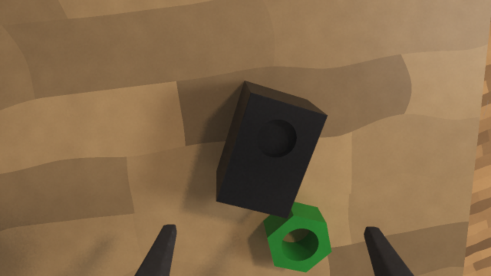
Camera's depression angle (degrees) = 72
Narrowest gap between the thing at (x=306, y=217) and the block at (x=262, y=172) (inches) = 0.5
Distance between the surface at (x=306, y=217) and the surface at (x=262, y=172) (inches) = 2.2
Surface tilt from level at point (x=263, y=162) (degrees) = 0
